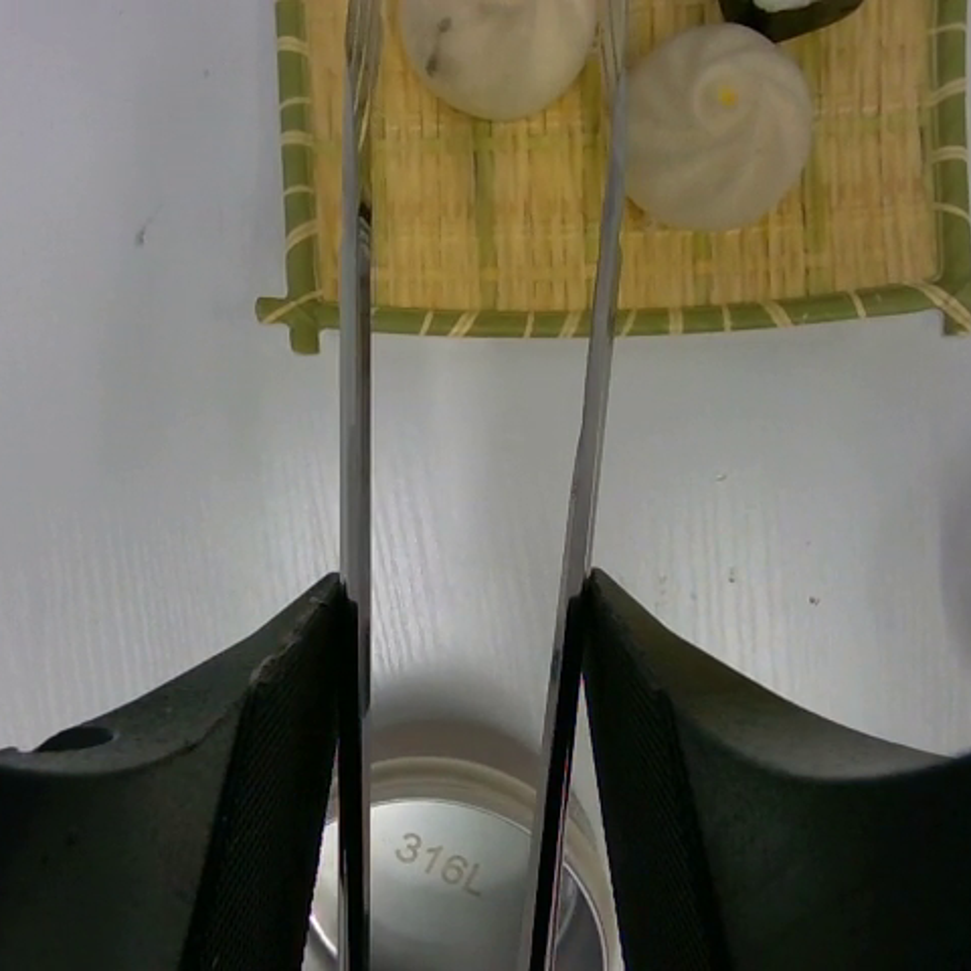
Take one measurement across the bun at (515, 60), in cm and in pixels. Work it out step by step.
True size ≈ 5.1 cm
Edge pixels: (409, 60), (585, 60)
Size in pixels = 585 - 409 = 176 px
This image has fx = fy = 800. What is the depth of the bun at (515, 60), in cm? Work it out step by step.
Depth = focal length * true size / size in pixels = 800 * 5.1 / 176 = 23.2 cm
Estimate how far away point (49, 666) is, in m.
0.286
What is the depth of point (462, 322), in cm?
25.1
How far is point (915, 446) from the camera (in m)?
0.264
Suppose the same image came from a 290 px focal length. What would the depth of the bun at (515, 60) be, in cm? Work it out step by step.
Depth = focal length * true size / size in pixels = 290 * 5.1 / 176 = 8.4 cm
